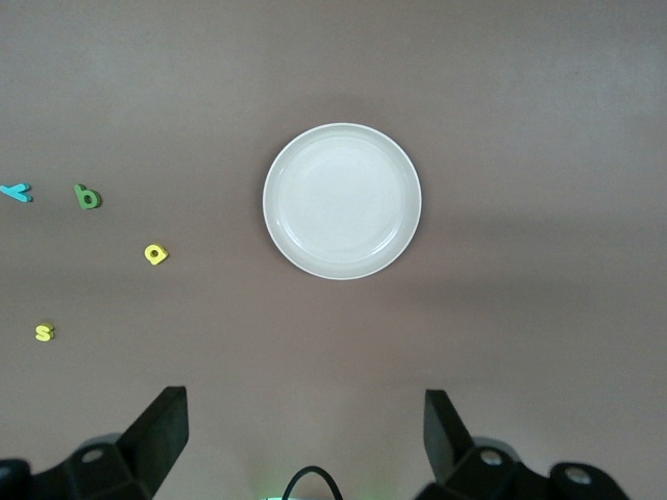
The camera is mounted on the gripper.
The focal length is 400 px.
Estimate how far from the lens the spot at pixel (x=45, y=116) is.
49.7 centimetres
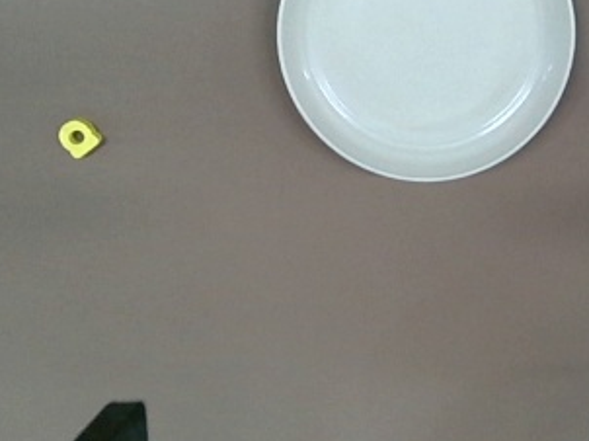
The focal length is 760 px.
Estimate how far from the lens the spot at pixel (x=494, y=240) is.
56.0 centimetres
